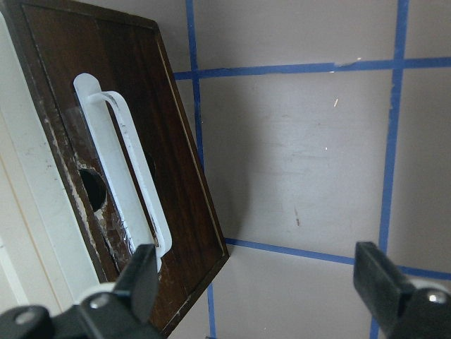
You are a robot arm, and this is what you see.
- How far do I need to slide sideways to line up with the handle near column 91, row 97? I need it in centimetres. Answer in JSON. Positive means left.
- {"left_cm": 13.9}
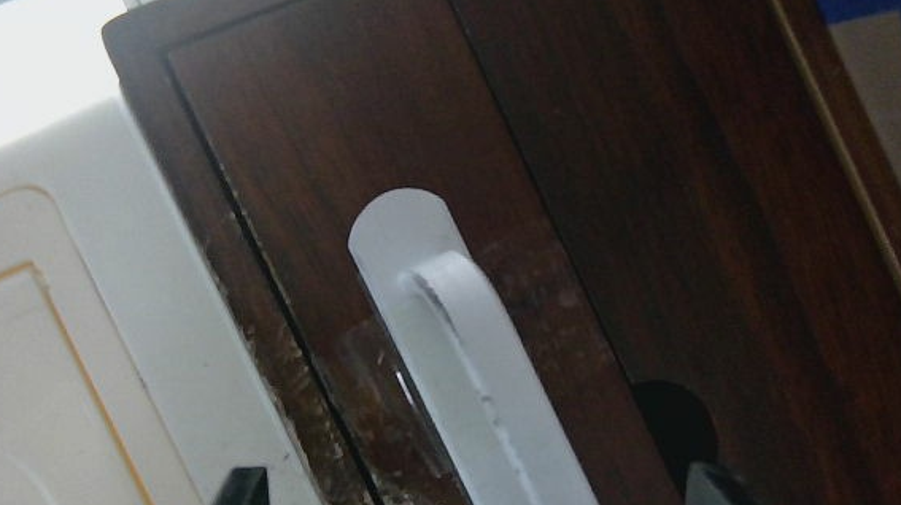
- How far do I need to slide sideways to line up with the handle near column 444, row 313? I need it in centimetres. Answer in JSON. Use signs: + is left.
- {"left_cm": 0.7}
